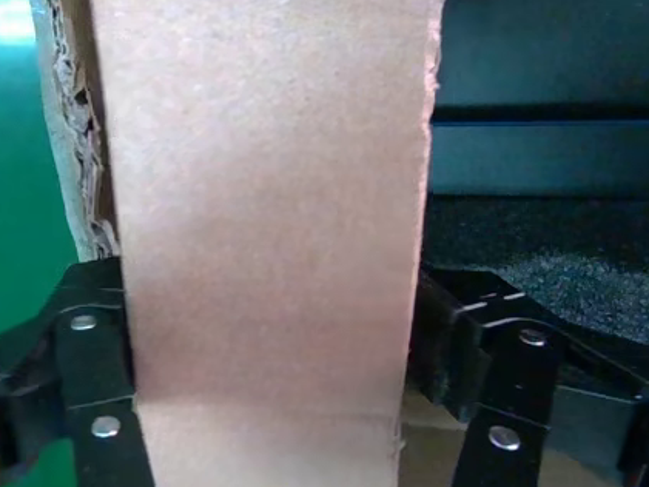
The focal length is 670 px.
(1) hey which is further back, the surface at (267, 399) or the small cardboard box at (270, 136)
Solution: The surface at (267, 399).
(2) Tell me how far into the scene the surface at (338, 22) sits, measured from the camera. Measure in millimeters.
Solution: ~107 millimeters.
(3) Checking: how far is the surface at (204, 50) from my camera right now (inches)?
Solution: ~4.2 inches.
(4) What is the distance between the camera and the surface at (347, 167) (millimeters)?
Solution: ~116 millimeters.
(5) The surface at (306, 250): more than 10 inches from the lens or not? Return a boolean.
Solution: False
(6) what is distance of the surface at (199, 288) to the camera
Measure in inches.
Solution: ~4.8 inches.
